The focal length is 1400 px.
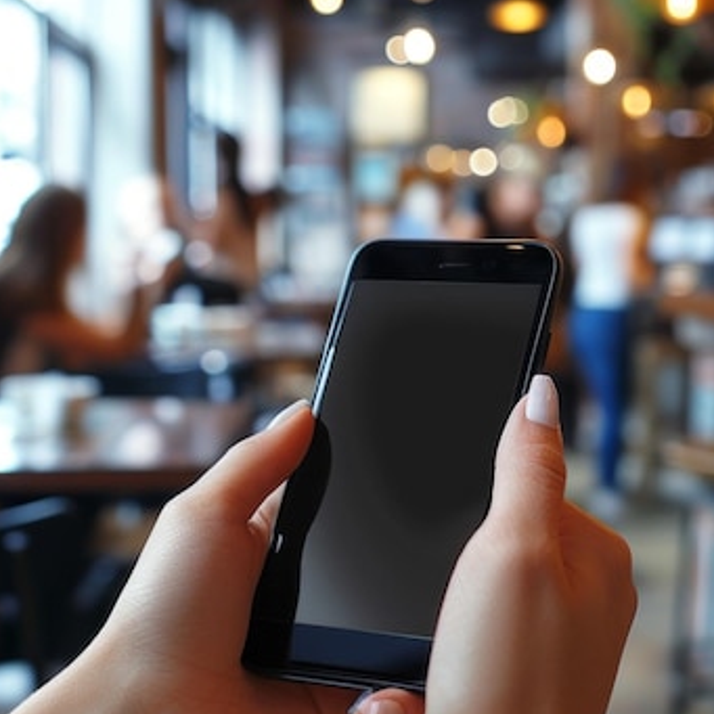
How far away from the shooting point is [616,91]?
9.50 metres

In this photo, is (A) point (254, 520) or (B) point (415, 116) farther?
(B) point (415, 116)

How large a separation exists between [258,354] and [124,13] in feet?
11.9

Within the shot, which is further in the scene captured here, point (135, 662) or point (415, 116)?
point (415, 116)

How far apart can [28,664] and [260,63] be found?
43.2 ft

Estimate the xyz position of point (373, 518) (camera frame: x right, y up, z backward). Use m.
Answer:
(0.01, -0.09, -0.76)

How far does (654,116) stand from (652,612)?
10.5 m

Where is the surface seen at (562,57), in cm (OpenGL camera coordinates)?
(213, 311, -1454)

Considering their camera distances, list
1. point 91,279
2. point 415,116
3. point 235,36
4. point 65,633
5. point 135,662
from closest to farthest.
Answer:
point 135,662 < point 65,633 < point 91,279 < point 235,36 < point 415,116

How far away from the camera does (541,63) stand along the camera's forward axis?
15046 millimetres

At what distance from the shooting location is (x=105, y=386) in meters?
3.84

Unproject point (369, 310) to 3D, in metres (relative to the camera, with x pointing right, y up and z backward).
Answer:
(0.01, 0.03, -0.82)

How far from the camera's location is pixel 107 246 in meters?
7.44

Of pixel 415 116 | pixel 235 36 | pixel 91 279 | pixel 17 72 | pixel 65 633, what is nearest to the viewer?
pixel 65 633

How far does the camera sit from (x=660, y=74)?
400 inches

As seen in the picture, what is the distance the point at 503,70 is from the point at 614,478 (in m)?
10.0

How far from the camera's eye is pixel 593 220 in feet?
20.1

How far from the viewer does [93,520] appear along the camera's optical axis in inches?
120

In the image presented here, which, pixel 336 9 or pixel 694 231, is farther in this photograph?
pixel 336 9

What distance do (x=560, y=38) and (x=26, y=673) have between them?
13.0 meters

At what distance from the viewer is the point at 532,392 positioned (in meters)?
0.71

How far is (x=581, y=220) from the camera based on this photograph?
20.5 feet

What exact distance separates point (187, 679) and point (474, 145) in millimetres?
16357
